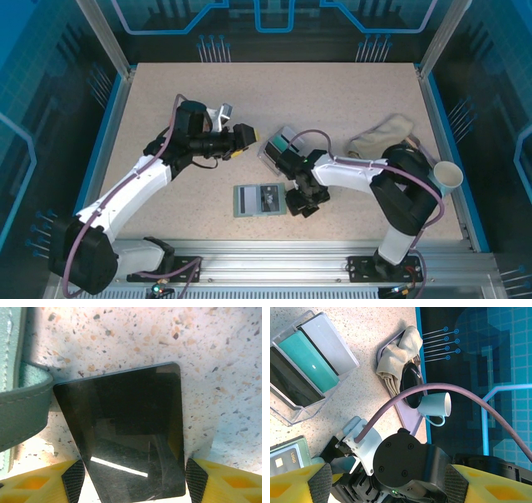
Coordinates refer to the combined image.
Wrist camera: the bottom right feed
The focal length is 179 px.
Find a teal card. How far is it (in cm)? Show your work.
Position in the image: (307, 362)
Endpoints: (288, 337), (331, 387)
Apparent span = √((331 − 288)² + (387 − 337)²) = 66 px
Physical span ≈ 8.3 cm
Distance = focal length × physical span ÷ apparent span = 179 × 8.3 ÷ 66 = 22.5 cm
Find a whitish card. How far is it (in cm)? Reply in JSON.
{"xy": [328, 341], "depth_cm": 24.8}
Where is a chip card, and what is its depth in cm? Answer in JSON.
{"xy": [278, 464], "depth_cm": 24.2}
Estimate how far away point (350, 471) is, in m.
0.285
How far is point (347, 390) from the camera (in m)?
0.366
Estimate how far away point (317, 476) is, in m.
0.078
